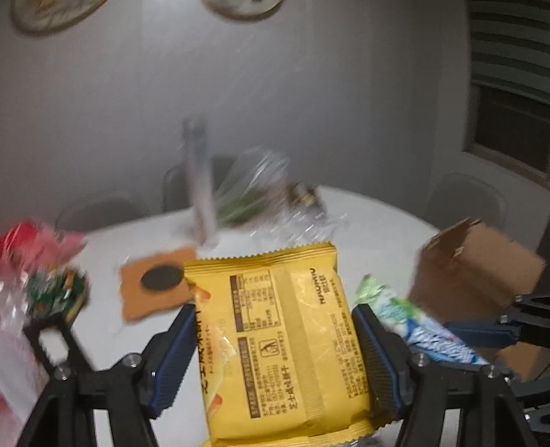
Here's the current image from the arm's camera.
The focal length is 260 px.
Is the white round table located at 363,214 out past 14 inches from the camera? yes
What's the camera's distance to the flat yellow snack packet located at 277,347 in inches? Somewhere near 3.7 inches.
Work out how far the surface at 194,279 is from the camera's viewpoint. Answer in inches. Roughly 4.5 inches from the viewpoint.
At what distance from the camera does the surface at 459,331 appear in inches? 5.2 inches, roughly.
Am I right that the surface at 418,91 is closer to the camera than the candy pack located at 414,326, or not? no
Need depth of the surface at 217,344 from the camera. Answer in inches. Roughly 3.7 inches from the viewpoint.
